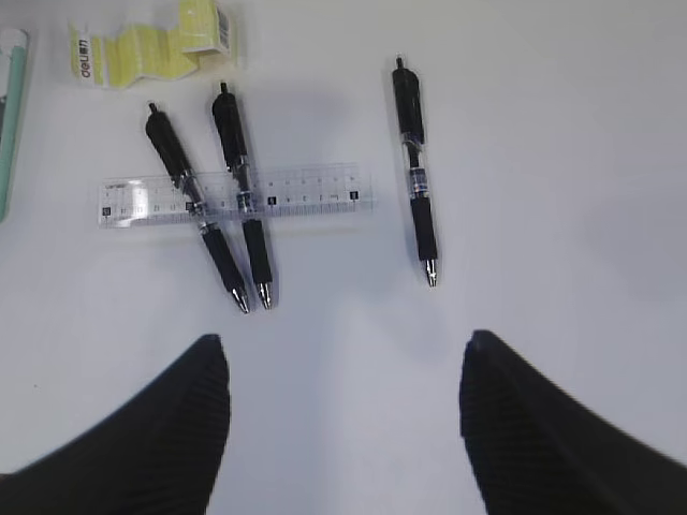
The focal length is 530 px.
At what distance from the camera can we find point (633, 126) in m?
0.331

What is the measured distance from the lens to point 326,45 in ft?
1.138

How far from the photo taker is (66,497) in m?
0.062

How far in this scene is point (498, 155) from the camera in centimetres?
33.1

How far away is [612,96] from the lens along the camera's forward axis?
0.334 metres

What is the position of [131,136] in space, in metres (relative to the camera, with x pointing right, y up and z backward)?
(-0.138, 0.065, -0.340)

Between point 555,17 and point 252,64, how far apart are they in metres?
0.199

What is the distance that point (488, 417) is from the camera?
0.100 metres

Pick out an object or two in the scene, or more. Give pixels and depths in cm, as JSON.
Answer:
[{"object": "ruler", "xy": [237, 195], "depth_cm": 32.3}]

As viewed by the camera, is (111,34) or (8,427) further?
(111,34)

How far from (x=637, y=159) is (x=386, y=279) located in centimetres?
17.1

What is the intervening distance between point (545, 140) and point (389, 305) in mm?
143

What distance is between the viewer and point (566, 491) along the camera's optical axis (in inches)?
2.72

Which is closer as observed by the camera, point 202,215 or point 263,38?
point 202,215

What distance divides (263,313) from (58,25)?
0.782 ft

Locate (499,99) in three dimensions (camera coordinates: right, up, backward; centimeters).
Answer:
(9.8, 8.8, -33.7)

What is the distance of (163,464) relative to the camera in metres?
0.081
